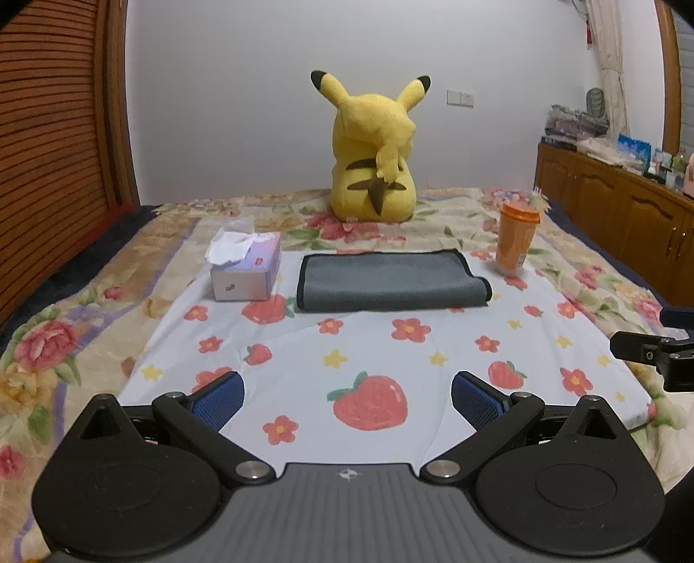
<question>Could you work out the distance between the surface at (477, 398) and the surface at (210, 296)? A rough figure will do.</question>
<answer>Roughly 48 cm.</answer>
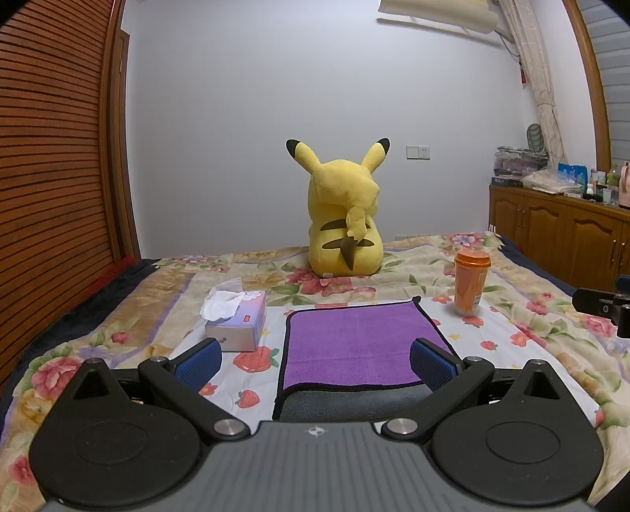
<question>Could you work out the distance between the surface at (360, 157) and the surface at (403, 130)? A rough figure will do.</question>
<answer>Roughly 36 cm.</answer>
